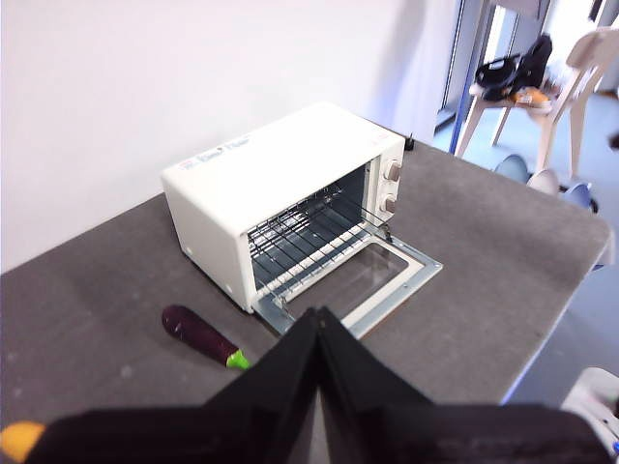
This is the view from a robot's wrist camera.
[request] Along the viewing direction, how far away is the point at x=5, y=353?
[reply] Around 0.67 m
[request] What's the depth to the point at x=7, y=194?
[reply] Around 0.74 m
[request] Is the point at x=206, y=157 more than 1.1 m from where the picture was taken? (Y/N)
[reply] N
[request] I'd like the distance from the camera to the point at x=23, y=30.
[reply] Around 0.65 m
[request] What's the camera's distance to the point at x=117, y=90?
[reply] Around 0.79 m
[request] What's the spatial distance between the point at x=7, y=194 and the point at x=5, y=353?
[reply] Around 0.26 m
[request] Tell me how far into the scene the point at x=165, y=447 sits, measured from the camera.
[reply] Around 0.05 m
